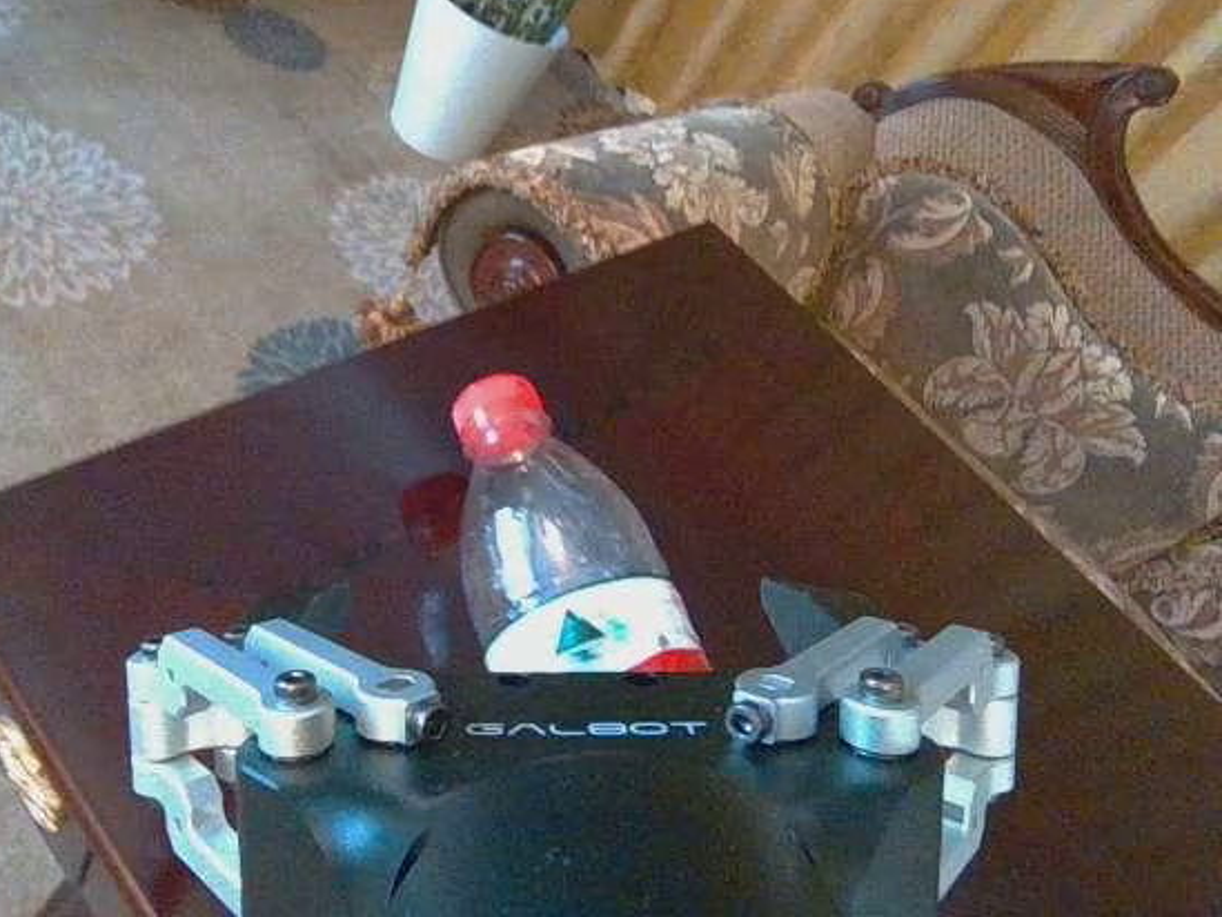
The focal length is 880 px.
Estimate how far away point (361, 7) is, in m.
2.277
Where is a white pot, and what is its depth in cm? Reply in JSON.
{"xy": [468, 72], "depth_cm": 182.8}
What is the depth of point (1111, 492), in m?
1.249
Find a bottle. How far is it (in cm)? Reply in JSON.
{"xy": [570, 593], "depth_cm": 25.2}
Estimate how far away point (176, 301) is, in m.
1.398
